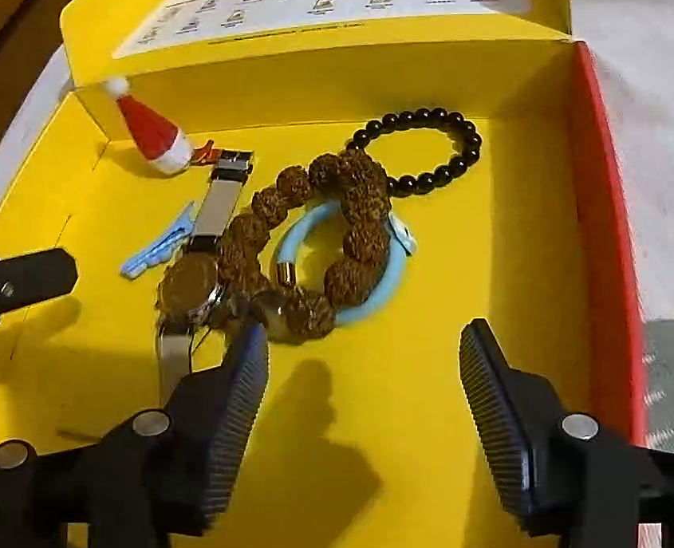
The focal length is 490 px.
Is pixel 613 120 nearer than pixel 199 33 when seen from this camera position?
Yes

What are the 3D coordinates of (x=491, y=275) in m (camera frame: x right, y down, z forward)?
(0.067, 0.002, 0.210)

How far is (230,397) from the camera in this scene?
90mm

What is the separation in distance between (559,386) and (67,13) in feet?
1.20

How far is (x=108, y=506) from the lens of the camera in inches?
2.43

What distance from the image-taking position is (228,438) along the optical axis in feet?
0.28

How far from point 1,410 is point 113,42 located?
272 millimetres

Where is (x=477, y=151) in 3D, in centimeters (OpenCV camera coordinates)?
(7.0, -6.1, 23.5)

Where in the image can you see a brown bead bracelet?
(303,207)

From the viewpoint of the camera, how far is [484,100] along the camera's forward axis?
24.5cm

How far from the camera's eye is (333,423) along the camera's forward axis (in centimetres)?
19.6

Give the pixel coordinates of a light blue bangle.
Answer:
[392, 277]

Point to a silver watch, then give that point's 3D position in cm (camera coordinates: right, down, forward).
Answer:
[194,287], at (-7.0, 0.8, 23.6)

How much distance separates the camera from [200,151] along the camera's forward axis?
290 mm

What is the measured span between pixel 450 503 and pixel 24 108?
50.9cm

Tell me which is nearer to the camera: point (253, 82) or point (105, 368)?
point (105, 368)

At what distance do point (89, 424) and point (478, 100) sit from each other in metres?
0.27

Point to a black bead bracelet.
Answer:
[431,149]

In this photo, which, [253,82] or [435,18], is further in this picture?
[253,82]

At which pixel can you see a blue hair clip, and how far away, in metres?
(155, 249), 0.257 metres

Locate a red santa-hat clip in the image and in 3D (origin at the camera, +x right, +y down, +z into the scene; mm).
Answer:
[151,130], at (-112, -83, 273)

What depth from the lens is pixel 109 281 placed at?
269 millimetres

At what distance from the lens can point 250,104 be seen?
28.3cm
